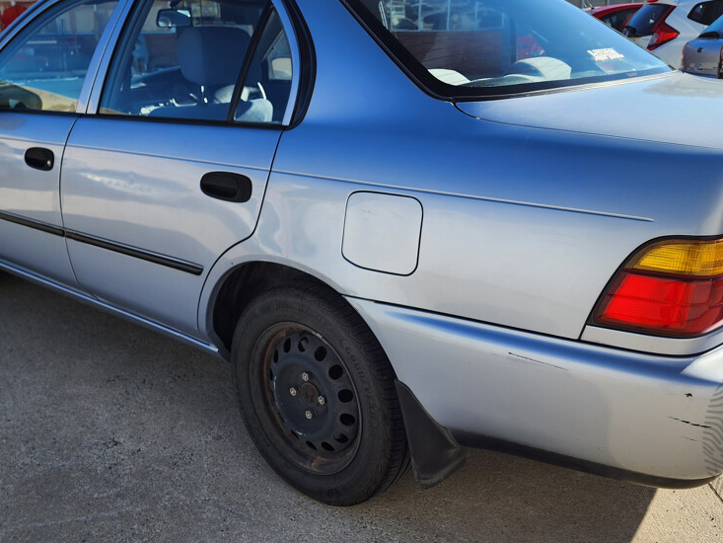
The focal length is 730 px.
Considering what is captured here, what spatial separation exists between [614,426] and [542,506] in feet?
2.62

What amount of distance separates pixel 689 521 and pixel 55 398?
2364 millimetres

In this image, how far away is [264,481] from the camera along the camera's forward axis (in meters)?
2.44

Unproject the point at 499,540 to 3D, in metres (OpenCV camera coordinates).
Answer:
(0.40, 0.78, 2.15)

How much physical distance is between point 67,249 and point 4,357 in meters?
0.82

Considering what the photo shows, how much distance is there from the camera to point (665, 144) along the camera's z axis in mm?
1526

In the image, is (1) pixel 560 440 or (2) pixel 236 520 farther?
(2) pixel 236 520

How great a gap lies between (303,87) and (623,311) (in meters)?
1.09

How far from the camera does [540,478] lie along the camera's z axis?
2.44 m

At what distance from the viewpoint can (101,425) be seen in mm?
2798

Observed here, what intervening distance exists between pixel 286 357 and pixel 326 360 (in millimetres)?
164

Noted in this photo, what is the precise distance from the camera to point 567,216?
60.9 inches

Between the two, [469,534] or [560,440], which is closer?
[560,440]

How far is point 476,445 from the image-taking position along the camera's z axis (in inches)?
74.0

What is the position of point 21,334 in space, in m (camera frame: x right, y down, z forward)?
(-1.66, 0.30, 3.61)

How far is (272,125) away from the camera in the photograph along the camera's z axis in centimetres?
214

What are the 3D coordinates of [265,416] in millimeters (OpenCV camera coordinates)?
(-305, 460, 2367)

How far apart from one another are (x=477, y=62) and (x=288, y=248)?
0.75 metres

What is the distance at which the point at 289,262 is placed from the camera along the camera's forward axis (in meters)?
2.04

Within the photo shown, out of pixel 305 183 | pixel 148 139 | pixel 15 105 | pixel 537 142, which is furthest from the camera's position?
pixel 15 105

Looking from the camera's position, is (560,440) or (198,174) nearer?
(560,440)

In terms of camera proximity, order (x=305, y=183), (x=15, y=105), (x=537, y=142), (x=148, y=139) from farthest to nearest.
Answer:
(x=15, y=105) > (x=148, y=139) > (x=305, y=183) > (x=537, y=142)

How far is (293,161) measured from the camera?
6.63ft
